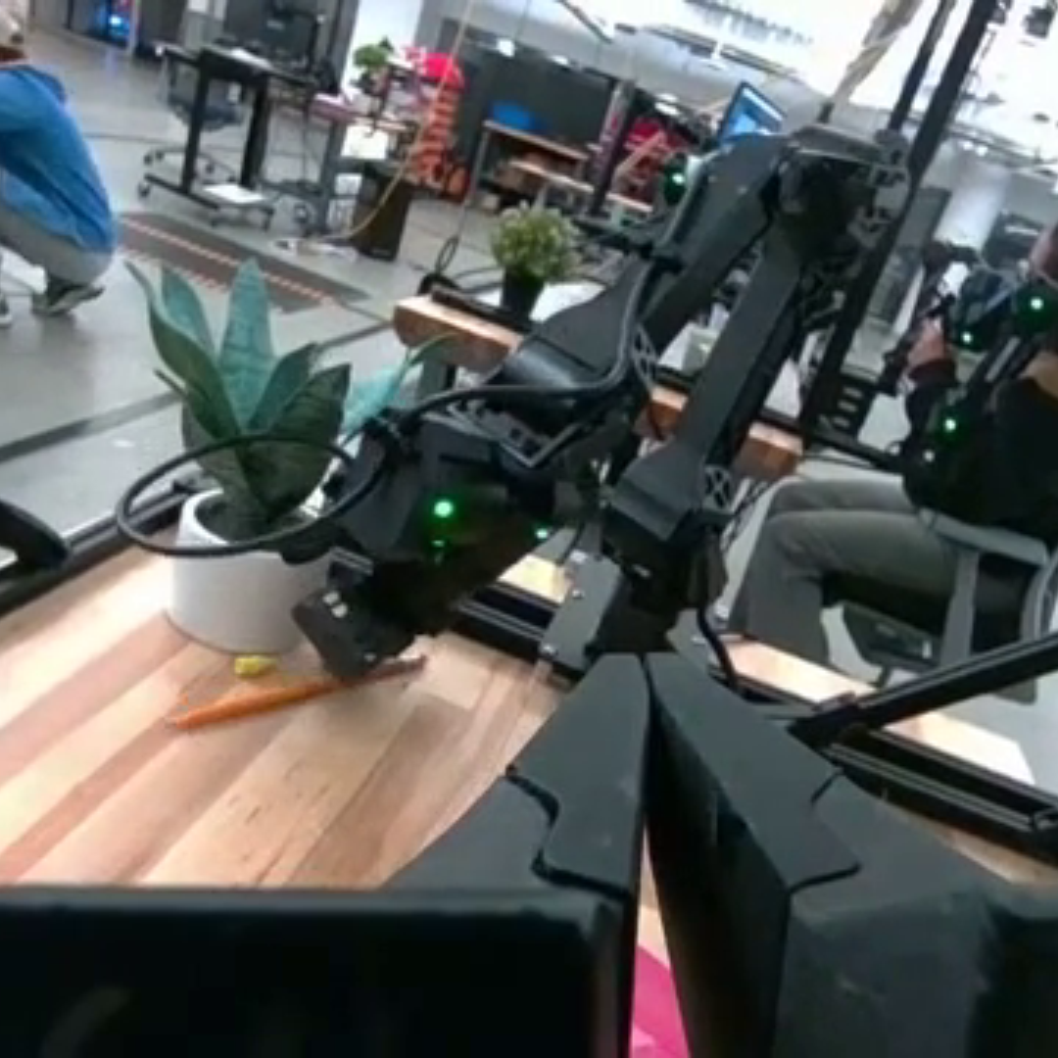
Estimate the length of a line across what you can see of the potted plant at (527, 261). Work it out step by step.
True size ~ 16.8 cm
Opposite edges: (495, 261), (574, 261)
Size in pixels = 574 - 495 = 79 px
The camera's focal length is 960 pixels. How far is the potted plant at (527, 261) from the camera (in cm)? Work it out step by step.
Distance = focal length * true size / size in pixels = 960 * 16.8 / 79 = 204.2 cm
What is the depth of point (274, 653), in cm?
64.2
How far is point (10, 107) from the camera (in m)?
3.048
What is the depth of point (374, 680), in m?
0.661
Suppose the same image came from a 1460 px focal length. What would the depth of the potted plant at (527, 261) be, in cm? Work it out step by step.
Distance = focal length * true size / size in pixels = 1460 * 16.8 / 79 = 310.5 cm
